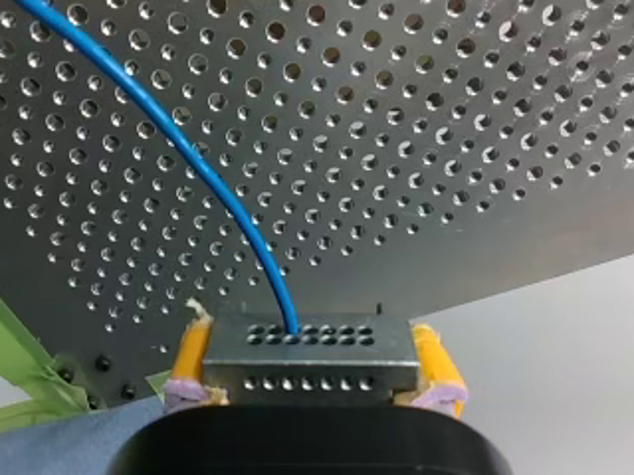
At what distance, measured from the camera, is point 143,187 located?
1.056ft

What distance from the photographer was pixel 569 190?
33.5 cm

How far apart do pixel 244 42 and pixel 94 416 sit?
341 millimetres

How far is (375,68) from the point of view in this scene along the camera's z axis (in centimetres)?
29.1

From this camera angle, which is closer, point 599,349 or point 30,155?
point 30,155

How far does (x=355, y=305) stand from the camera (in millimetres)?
377

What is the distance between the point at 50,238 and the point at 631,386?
0.405 meters

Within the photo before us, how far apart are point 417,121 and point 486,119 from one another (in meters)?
0.036

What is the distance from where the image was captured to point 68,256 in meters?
0.346

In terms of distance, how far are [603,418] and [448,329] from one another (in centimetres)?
16.4

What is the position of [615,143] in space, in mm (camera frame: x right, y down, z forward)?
(158, -50, 323)

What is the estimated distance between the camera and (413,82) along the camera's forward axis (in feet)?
0.970

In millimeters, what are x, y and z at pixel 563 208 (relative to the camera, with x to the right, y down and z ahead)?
(139, -16, 341)

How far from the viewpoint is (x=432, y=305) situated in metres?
0.379

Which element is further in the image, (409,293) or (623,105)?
(409,293)

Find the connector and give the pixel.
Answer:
[308, 369]

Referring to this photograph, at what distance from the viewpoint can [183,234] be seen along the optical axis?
340 mm

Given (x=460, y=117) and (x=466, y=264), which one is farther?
(x=466, y=264)
